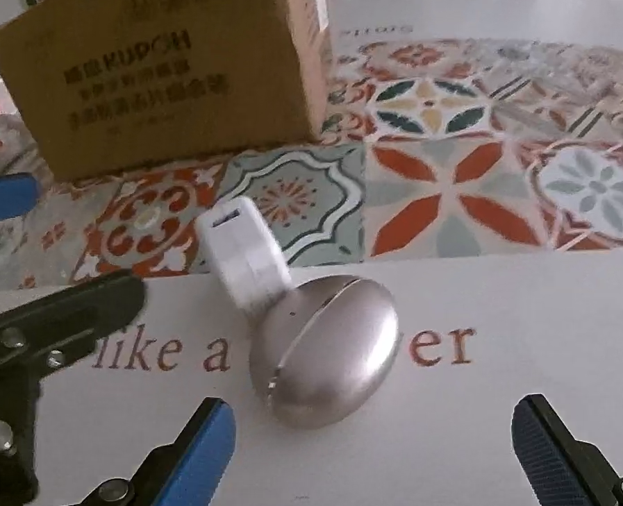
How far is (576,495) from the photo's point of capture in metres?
0.062

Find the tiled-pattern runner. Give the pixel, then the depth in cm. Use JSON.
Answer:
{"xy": [574, 157], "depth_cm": 22.3}

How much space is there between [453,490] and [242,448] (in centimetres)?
8.0

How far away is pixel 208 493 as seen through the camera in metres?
0.089

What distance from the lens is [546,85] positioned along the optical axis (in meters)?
0.287

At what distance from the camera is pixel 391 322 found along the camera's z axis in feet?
0.485

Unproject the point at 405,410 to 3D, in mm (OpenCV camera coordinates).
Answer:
(34, 58, 148)

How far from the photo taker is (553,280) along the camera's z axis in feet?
0.559

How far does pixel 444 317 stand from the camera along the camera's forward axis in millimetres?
171

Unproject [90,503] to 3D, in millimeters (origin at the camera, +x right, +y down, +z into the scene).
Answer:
(-47, 48, 67)

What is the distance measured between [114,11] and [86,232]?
0.482 feet

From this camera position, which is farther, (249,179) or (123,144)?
(123,144)

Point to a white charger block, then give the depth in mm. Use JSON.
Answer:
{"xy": [244, 253], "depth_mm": 156}

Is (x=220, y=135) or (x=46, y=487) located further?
(x=220, y=135)

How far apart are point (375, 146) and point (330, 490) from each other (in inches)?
7.87

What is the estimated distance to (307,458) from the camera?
14.4cm

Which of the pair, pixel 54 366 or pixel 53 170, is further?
pixel 53 170

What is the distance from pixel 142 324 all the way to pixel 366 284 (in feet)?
0.388

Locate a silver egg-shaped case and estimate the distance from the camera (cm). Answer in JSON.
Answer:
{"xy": [326, 350], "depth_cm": 14.0}

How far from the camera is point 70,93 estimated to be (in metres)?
0.253

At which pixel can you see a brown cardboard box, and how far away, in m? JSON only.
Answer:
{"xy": [171, 46], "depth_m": 0.228}
